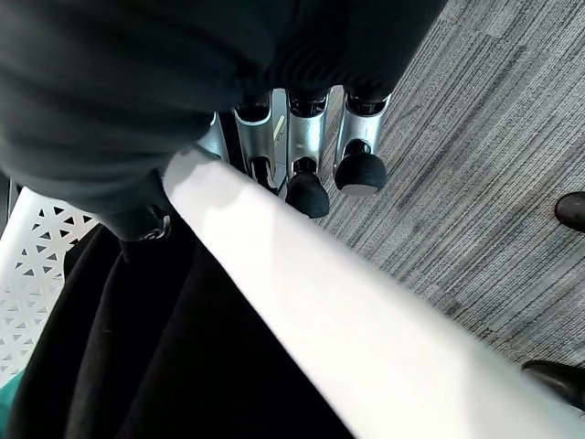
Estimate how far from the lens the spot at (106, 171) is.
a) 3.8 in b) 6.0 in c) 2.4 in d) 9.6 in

c

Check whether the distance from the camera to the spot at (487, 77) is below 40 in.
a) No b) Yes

b

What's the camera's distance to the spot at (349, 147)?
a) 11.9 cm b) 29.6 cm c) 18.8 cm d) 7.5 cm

a

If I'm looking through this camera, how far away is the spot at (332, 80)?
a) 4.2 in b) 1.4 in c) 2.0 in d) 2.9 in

d

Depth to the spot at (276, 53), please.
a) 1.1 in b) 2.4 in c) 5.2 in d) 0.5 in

b

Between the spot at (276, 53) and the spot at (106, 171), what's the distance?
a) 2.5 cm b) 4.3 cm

b

